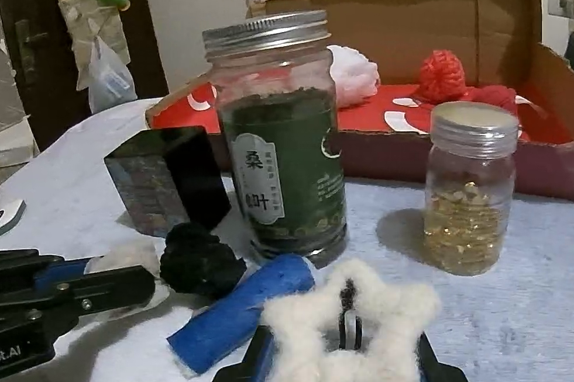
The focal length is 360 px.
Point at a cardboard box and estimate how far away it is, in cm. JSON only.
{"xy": [397, 23], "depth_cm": 38.9}
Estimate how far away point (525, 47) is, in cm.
35.1
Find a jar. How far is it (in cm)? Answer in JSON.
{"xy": [276, 94], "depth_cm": 13.6}
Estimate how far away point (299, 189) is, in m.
0.162
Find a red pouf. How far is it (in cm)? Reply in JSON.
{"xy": [442, 80], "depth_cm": 34.8}
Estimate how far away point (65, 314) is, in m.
0.115
